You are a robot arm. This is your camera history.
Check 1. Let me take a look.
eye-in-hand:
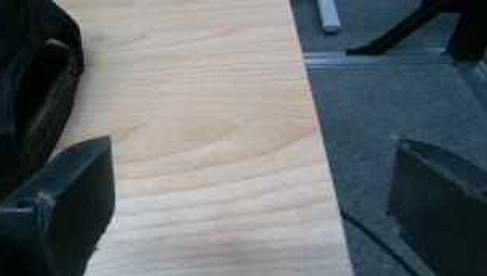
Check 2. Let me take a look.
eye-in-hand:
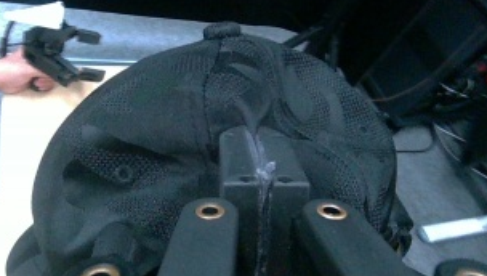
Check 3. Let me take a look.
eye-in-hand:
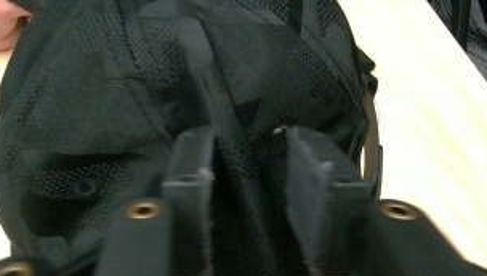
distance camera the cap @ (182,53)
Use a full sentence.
The distance from the camera to the cap @ (182,53) is 11.4 cm.
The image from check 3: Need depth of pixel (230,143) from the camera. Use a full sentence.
The camera depth at pixel (230,143) is 11.0 cm.
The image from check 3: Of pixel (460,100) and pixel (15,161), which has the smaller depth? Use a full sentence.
Of the two, pixel (460,100) and pixel (15,161), the one nearest the camera is pixel (15,161).
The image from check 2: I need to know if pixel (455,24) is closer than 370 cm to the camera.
Yes
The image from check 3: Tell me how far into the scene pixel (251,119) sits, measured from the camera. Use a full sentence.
Pixel (251,119) sits 11.9 cm from the camera.
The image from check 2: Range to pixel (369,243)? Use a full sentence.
The depth of pixel (369,243) is 6.5 cm.
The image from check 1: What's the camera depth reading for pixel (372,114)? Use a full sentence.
The depth of pixel (372,114) is 103.9 cm.
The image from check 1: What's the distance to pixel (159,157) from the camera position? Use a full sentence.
The camera sees pixel (159,157) at a depth of 16.7 cm.
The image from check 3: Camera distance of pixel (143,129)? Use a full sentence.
Along the camera's viewing axis, pixel (143,129) is 11.5 cm out.
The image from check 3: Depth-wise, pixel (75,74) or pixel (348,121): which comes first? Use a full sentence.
Looking at pixel (75,74) and pixel (348,121), the camera sits closer to pixel (75,74).
